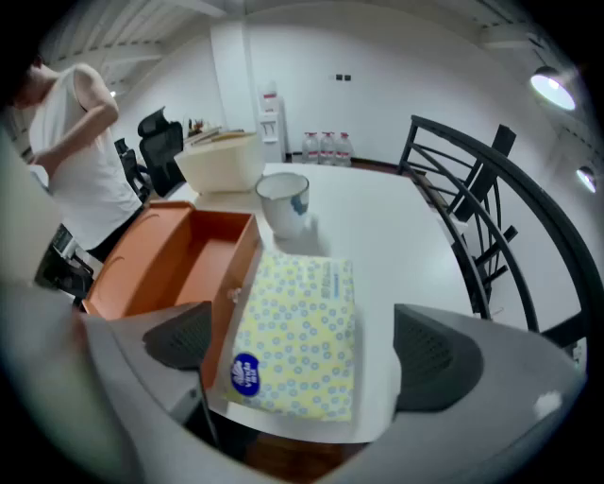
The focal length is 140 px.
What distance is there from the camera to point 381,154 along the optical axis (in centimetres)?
200.9

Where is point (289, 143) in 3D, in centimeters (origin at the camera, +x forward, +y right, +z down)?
(218.8, -21.4, -165.3)

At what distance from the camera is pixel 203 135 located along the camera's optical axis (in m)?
1.968

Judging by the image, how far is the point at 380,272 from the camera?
20.3cm

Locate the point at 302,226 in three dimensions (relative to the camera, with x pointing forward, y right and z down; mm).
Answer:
(236, 1, -21)

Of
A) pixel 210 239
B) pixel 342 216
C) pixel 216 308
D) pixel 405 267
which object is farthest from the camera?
pixel 342 216

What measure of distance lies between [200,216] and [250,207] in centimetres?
11.5

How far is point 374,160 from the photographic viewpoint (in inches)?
83.08

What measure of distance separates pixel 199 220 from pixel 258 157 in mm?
216

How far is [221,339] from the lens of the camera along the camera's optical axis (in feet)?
0.459

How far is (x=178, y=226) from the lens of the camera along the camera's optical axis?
19.0 cm

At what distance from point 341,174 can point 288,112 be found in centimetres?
232.6

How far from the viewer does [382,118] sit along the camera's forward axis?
1613mm

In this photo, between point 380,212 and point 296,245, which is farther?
point 380,212

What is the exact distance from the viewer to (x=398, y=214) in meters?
0.289

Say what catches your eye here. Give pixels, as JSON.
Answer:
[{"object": "tissue pack", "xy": [297, 331]}]

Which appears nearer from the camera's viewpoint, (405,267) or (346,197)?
(405,267)

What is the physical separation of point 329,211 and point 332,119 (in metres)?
2.384
